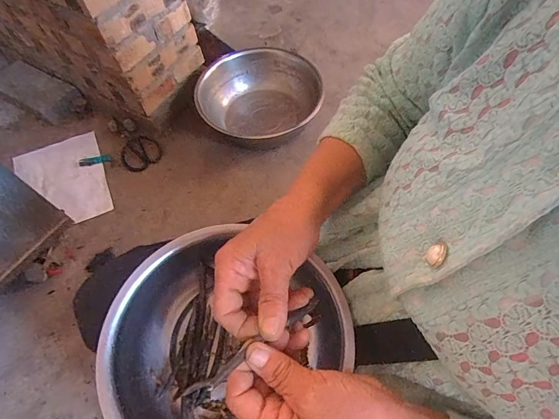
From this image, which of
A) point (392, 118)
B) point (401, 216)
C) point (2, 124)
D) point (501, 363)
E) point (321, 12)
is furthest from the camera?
point (321, 12)

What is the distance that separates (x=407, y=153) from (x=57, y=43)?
0.957m

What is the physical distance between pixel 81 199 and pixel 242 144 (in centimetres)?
41.2

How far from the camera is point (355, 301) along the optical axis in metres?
0.315

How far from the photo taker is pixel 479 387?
0.220 m

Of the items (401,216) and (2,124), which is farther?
(2,124)

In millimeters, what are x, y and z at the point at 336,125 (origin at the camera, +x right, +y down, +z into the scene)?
(57, -83, 346)

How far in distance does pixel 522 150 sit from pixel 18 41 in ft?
4.043

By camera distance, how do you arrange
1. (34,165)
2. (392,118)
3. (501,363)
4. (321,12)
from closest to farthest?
(501,363)
(392,118)
(34,165)
(321,12)

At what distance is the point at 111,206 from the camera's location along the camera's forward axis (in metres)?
0.898

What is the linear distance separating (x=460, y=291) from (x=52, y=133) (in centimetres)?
117.7

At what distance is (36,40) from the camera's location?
3.114 feet

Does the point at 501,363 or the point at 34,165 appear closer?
the point at 501,363

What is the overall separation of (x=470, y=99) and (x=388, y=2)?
1246 mm

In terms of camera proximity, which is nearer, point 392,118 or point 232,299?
point 232,299

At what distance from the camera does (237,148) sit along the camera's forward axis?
96.9 cm

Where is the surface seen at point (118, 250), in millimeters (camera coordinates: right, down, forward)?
(-355, 91, 826)

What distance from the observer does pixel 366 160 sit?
35.1cm

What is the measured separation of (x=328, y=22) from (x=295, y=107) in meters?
0.435

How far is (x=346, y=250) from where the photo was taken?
347 millimetres

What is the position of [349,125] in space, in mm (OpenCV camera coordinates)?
(69, -83, 341)

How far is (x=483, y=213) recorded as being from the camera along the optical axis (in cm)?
19.6

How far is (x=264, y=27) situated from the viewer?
48.62 inches
